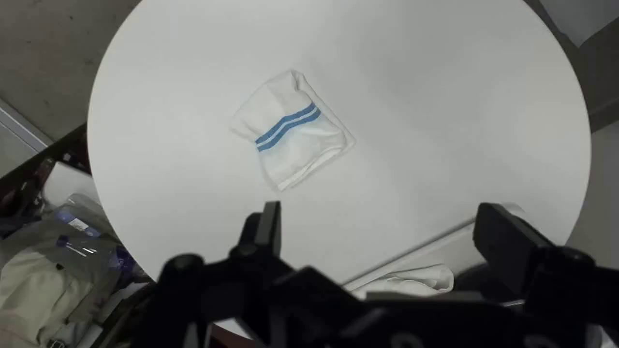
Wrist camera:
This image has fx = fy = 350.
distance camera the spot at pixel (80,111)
The depth is 152.4 centimeters.
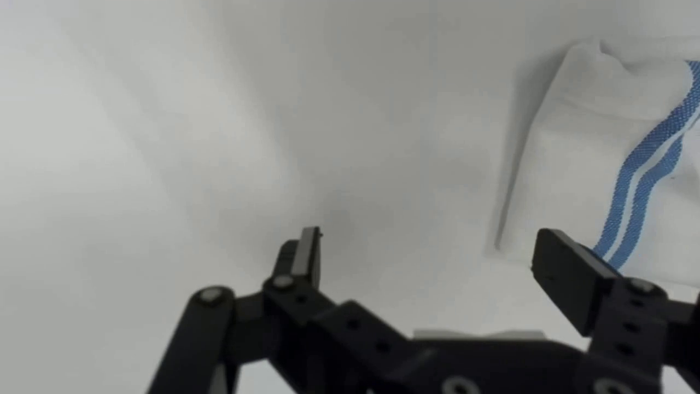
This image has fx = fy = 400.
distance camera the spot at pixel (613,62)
The depth is 24.1 centimeters.
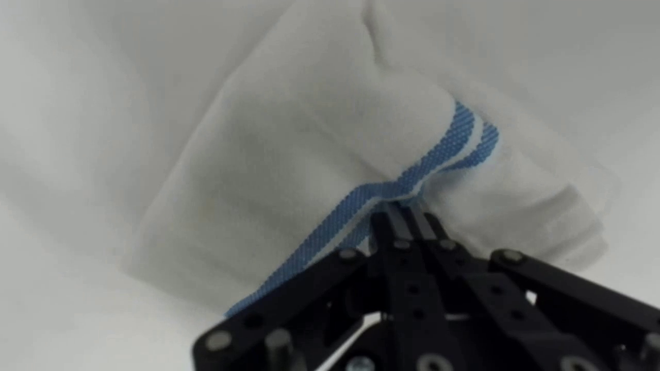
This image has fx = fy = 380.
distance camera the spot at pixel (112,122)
The depth is 15.2 centimeters.
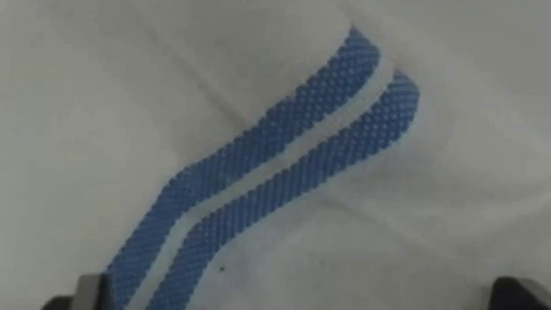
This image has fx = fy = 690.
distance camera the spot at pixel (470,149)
The depth is 18.0 centimeters.
